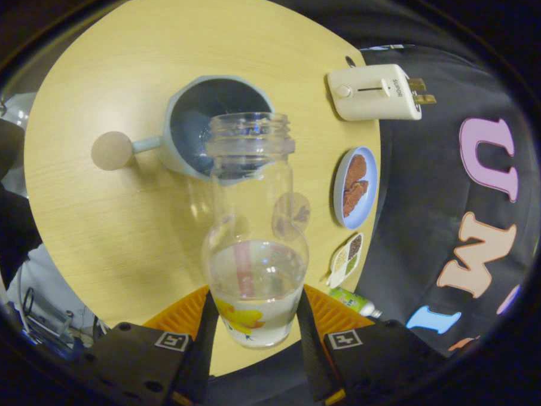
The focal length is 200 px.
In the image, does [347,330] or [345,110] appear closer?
[347,330]

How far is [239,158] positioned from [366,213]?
0.461 meters

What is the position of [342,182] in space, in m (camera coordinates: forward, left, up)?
(0.351, -0.136, 0.046)

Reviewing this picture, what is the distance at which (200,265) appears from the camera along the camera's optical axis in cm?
24.8

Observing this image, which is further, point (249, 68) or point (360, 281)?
point (360, 281)

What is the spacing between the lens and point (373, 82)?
24.5 centimetres

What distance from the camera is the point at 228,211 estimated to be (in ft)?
0.290

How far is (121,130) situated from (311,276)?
1.572ft

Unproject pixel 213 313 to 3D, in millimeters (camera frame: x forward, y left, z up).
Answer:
(105, 37, -83)

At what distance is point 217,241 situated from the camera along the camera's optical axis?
9.4cm

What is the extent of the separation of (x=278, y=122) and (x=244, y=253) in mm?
71

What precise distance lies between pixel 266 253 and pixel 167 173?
6.69 inches

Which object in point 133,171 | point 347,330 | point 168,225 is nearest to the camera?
point 347,330

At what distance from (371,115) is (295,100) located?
0.149 metres

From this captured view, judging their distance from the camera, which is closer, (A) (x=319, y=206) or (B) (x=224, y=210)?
(B) (x=224, y=210)

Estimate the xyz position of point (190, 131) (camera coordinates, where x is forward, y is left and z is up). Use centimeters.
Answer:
(18.8, 8.6, 9.0)

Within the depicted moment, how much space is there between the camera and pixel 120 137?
0.250 ft

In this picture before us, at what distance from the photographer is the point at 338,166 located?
38.1cm

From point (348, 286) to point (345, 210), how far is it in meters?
0.412

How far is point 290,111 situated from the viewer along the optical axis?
0.939 feet

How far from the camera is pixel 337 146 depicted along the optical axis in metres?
0.368

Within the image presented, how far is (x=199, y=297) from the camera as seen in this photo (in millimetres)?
115

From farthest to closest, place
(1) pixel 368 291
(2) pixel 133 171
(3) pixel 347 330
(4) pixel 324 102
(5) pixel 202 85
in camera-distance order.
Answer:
(1) pixel 368 291 → (4) pixel 324 102 → (2) pixel 133 171 → (5) pixel 202 85 → (3) pixel 347 330
